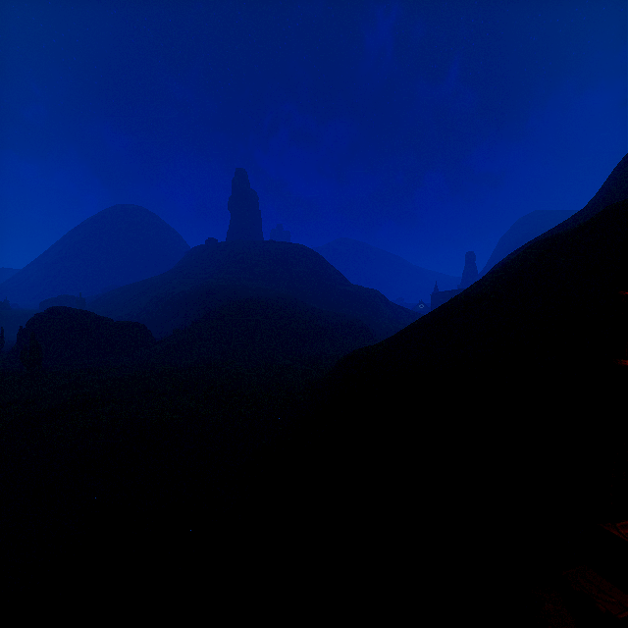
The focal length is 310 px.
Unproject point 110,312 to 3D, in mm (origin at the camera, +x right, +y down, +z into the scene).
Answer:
(-40669, -294, 62719)

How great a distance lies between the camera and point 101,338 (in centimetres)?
3038

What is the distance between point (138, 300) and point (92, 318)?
34805 mm

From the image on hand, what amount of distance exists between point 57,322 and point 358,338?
34.5 metres

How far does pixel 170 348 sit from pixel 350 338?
75.8 ft

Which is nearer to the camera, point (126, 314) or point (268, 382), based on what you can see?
point (268, 382)

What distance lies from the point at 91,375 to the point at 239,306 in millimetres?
22017

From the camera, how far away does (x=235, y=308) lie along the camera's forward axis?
41.3 meters

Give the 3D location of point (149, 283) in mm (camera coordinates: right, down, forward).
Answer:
(-39225, -7377, 74938)

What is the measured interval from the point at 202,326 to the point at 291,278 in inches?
1365

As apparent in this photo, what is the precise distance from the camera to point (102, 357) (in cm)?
3016

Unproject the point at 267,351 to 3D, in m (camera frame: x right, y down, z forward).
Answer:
(-4.82, 3.91, 32.50)

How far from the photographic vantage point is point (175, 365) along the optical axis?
25.7 m

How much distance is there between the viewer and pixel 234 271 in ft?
225

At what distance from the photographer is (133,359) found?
29.0m

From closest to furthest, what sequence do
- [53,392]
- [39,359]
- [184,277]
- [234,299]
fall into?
[53,392] < [39,359] < [234,299] < [184,277]

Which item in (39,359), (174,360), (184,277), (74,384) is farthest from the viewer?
(184,277)

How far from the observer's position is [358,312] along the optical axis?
62.7 meters

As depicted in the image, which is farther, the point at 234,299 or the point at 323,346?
the point at 234,299

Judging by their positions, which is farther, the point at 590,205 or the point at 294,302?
the point at 294,302

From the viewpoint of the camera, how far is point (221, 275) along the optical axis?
213ft

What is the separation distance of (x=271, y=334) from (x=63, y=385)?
70.2 feet

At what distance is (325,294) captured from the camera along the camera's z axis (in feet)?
219
